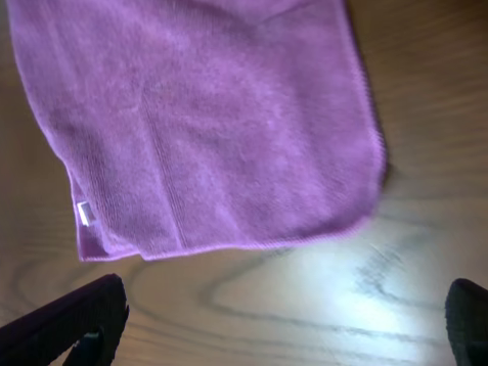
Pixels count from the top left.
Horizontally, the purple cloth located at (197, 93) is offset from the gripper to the left.
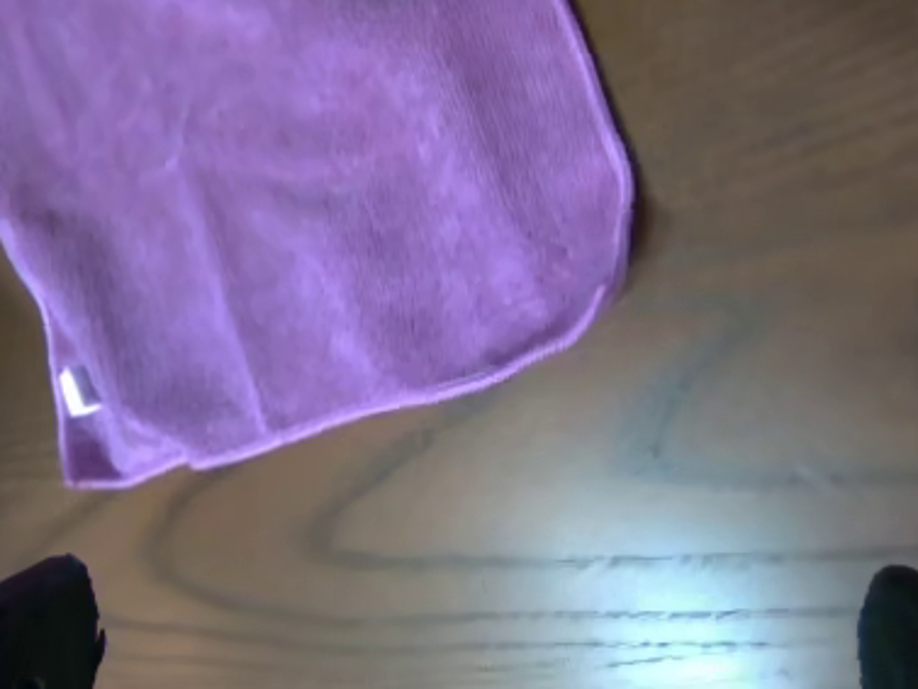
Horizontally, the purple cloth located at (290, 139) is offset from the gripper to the left.
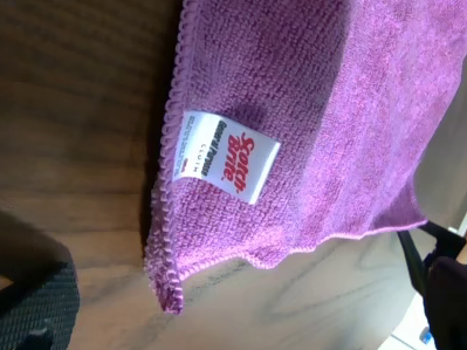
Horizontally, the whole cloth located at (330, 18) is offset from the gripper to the right.
